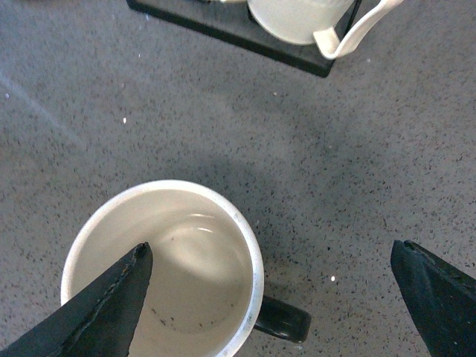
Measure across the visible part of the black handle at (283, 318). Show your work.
Real span ≈ 1.7 cm
Edge pixels: (277, 336), (289, 304)
Apparent span = √((289 - 277)² + (336 - 304)²) = 34 px
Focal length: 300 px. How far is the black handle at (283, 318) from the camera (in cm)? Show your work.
Distance = focal length × real span / apparent span = 300 × 1.7 / 34 = 15.0 cm
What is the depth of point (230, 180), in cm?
25.4
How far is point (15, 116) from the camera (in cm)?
27.9
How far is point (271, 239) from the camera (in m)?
0.235
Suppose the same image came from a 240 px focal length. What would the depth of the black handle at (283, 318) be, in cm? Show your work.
Distance = focal length × real span / apparent span = 240 × 1.7 / 34 = 12.0 cm
